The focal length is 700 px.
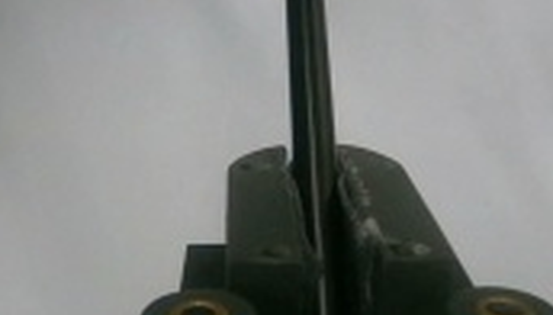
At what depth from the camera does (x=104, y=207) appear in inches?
7.81

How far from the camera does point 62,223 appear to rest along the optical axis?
0.198 meters

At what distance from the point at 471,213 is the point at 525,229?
13mm

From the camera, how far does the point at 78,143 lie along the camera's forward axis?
0.701 ft

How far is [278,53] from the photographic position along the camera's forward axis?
216mm

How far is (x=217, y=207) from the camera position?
19.0cm

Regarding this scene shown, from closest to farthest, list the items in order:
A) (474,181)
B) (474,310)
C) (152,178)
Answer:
(474,310) → (474,181) → (152,178)

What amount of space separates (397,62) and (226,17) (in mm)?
59

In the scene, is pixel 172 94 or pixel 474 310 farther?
pixel 172 94

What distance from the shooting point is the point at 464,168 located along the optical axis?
7.10 inches

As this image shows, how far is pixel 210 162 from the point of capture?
199 millimetres

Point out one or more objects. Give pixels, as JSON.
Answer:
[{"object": "handle", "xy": [307, 36]}]

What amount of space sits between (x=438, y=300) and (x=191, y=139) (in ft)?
0.453

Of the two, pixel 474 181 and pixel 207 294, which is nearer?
pixel 207 294

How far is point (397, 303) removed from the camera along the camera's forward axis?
0.243ft

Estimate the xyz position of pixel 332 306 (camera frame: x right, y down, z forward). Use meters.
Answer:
(0.007, 0.018, 0.085)

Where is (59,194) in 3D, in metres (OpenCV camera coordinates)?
(-0.064, 0.011, 0.204)
